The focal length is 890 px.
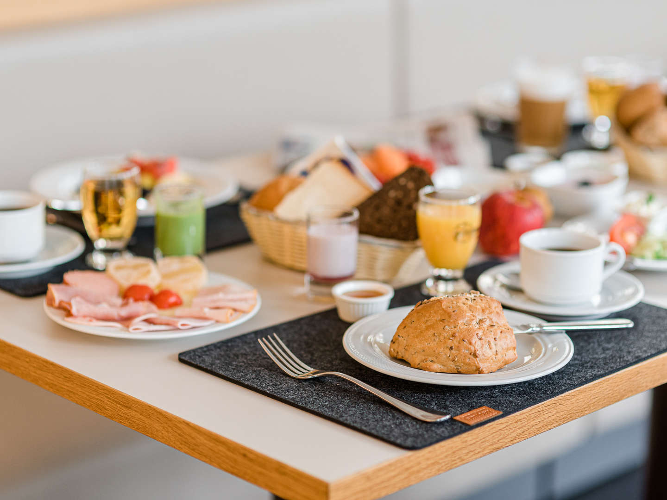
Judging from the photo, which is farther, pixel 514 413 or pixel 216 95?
pixel 216 95

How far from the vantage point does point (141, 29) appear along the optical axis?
7.80 ft

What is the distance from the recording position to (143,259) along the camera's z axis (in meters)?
1.27

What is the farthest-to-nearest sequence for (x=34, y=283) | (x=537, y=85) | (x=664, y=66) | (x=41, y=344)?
1. (x=664, y=66)
2. (x=537, y=85)
3. (x=34, y=283)
4. (x=41, y=344)

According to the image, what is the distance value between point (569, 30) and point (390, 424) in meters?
3.02

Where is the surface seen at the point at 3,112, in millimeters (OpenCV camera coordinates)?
(-798, -334, 2146)

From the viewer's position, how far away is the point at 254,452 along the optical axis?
2.70ft

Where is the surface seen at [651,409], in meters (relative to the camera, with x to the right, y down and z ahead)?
(0.61, 0.31, 1.70)

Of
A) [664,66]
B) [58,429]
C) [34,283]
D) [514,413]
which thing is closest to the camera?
[514,413]

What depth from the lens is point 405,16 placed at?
3043 mm

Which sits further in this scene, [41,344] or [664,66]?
[664,66]

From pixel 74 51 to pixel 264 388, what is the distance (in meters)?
1.57

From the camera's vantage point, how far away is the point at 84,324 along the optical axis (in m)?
1.10

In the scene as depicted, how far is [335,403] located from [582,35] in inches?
120

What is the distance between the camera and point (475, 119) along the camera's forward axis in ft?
7.75

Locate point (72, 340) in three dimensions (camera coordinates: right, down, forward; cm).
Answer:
(-33, 11, 112)

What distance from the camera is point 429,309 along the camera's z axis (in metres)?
0.99

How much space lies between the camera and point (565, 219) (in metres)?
1.64

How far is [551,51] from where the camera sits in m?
3.51

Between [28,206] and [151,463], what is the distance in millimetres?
679

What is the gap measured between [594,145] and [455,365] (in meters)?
1.30

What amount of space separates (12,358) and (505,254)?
759mm

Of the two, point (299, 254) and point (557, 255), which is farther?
point (299, 254)
